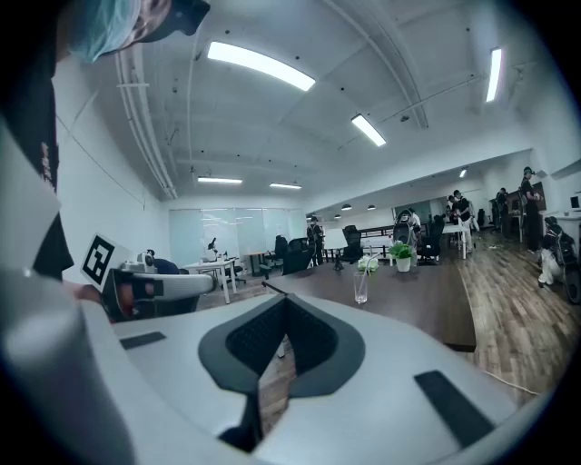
### Where in the image can you see any cup?
[360, 289]

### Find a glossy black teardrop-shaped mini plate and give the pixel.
I can't find the glossy black teardrop-shaped mini plate in this picture.

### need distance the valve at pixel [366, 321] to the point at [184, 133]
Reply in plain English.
I can't spot any valve.

